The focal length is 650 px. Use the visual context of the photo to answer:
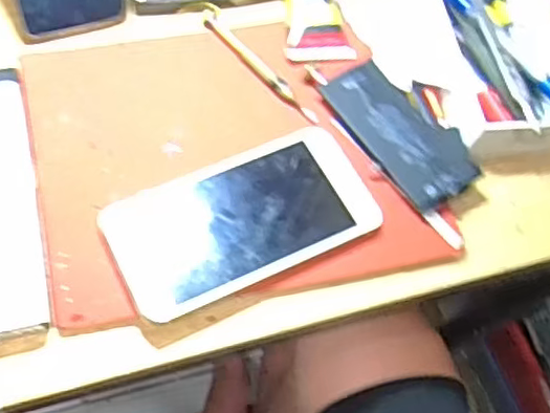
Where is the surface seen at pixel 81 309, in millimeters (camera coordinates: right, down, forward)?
(-110, 59, 361)

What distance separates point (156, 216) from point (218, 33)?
0.151 m

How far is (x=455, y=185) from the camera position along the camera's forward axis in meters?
0.424

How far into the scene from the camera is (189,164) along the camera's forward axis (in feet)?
1.347

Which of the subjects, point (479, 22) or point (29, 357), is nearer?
point (29, 357)

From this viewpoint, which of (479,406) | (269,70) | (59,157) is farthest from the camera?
(479,406)

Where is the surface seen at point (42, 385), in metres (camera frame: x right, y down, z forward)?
(-0.128, 0.099, 0.349)

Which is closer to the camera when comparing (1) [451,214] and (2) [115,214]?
(2) [115,214]

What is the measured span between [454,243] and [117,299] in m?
0.209

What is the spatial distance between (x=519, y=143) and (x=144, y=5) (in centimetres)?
27.4

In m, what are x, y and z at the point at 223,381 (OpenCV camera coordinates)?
(-0.071, 0.238, 0.890)

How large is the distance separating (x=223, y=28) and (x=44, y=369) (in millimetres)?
257

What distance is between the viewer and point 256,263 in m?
0.379

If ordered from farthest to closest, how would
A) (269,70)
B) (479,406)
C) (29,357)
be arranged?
(479,406)
(269,70)
(29,357)

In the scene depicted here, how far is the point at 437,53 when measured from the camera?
0.460 meters

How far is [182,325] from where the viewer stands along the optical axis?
14.61 inches

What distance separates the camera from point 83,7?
44.2cm

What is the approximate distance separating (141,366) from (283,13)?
26.2 centimetres

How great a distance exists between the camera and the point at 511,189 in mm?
451

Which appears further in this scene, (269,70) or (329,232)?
(269,70)

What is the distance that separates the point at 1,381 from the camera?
34.3cm

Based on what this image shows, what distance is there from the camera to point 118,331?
1.199ft

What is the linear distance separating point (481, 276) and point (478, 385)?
72.9cm
